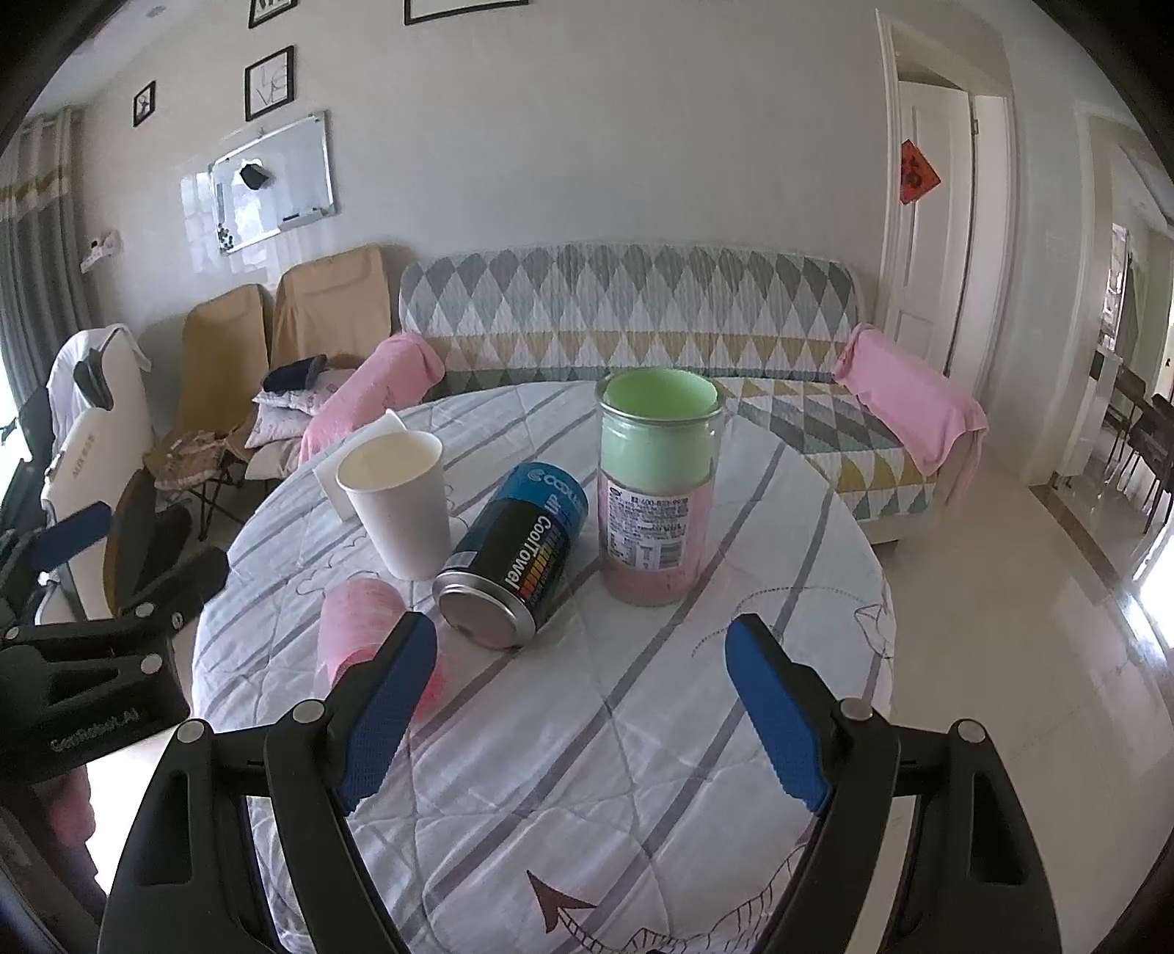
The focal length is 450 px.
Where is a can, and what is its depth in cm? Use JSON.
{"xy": [495, 588], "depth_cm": 22.5}
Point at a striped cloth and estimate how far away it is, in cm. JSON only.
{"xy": [588, 787], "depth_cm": 18.7}
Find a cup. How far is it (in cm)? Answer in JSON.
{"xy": [413, 508], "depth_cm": 26.2}
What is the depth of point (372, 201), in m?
1.186
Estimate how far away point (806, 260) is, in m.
1.290
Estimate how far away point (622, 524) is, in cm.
24.6
